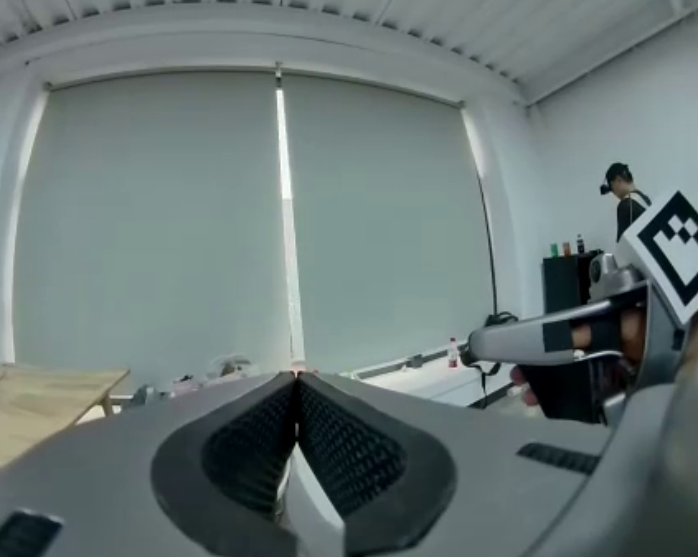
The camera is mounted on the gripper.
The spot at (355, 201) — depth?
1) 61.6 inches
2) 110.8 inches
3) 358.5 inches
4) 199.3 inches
1
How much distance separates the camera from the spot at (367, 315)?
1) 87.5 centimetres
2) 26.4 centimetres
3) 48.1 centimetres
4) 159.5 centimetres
4
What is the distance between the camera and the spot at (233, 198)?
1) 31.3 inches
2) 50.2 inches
2
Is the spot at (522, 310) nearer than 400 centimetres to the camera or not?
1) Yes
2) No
1
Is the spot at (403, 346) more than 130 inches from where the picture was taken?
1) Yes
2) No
2
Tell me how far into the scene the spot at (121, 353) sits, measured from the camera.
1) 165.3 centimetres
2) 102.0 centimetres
2
